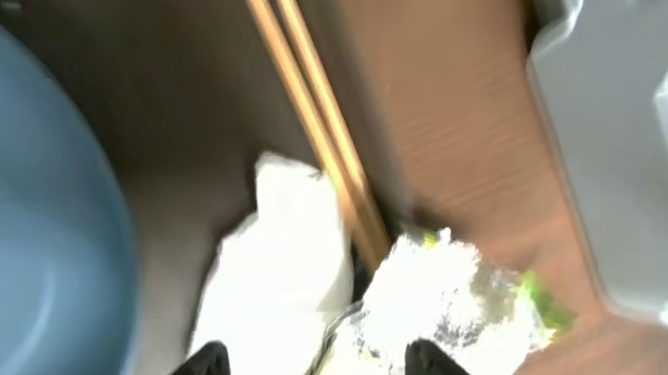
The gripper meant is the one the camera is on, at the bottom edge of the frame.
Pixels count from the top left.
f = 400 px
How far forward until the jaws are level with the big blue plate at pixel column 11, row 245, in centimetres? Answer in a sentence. The forward offset of the big blue plate at pixel column 11, row 245 from the gripper's fingertips along the gripper's axis is 6.7 centimetres.
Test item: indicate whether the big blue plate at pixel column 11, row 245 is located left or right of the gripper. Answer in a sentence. Compared with the jaws, the big blue plate at pixel column 11, row 245 is off to the left.
